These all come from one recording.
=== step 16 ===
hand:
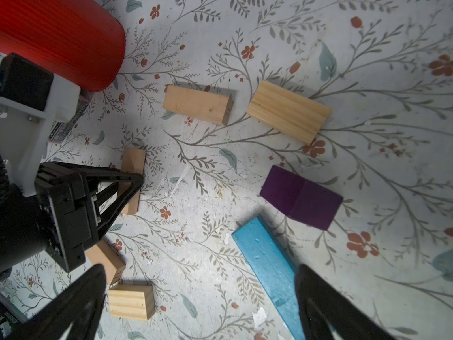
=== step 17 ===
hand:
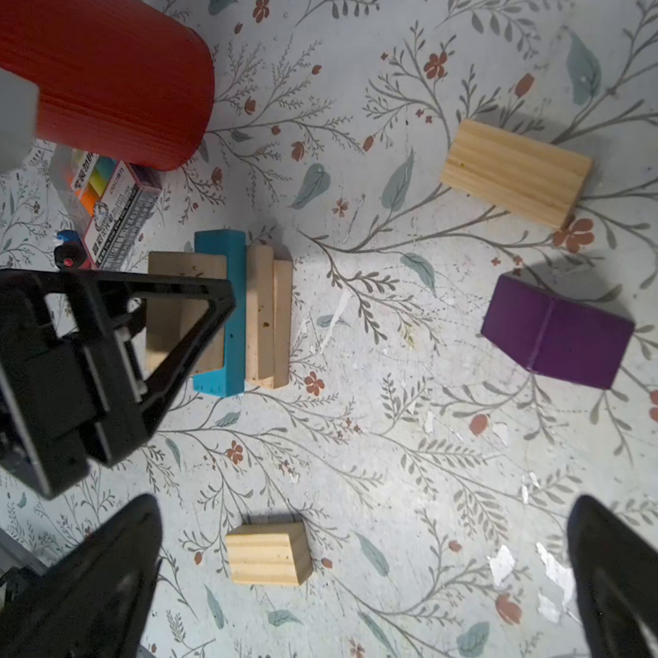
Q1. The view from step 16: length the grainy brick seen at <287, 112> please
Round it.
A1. 2 inches

